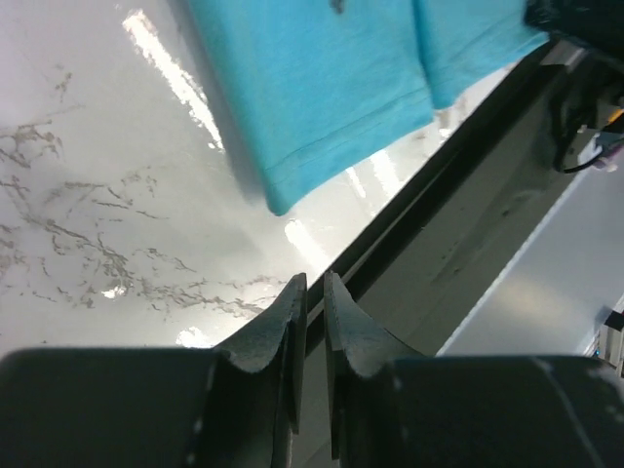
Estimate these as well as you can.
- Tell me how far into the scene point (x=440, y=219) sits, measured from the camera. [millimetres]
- 246 mm.
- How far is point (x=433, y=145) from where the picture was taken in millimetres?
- 219 mm.
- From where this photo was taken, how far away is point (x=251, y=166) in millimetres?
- 156 mm.
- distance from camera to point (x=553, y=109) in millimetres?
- 279 mm.
